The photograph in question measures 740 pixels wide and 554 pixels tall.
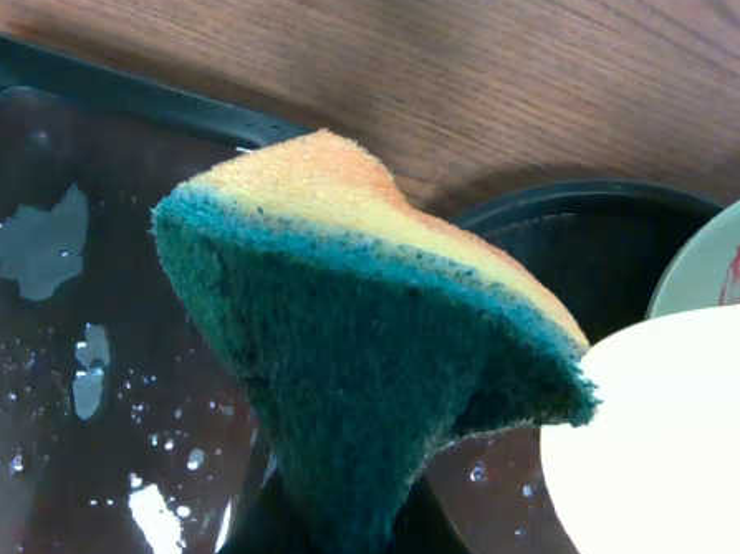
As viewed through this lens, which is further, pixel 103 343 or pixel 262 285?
pixel 103 343

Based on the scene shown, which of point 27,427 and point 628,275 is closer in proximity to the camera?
point 27,427

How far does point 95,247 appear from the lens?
0.262 metres

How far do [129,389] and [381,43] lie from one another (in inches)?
8.80

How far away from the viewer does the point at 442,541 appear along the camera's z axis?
61mm

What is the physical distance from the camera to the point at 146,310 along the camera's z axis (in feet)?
0.870

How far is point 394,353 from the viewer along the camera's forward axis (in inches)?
2.43

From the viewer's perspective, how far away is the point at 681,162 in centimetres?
32.1

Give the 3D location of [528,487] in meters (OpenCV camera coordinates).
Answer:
(0.086, 0.114, 0.295)

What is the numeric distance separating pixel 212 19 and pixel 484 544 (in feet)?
1.029

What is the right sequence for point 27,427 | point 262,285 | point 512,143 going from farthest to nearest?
point 512,143 → point 27,427 → point 262,285

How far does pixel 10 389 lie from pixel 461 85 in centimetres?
28.0

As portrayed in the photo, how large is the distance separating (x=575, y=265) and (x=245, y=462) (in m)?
0.205

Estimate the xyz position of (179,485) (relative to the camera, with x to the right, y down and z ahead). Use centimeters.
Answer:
(-9.6, 10.5, 26.5)

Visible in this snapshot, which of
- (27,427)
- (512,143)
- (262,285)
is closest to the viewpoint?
(262,285)

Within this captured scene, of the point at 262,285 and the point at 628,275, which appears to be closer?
the point at 262,285

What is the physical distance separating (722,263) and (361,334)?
294 millimetres

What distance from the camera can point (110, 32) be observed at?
0.266 meters

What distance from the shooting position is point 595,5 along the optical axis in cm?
31.3

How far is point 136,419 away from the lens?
26.3 cm

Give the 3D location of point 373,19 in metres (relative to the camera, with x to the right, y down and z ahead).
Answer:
(0.002, -0.140, 0.291)

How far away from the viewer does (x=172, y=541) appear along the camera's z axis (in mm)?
264

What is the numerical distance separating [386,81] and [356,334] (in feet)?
0.840
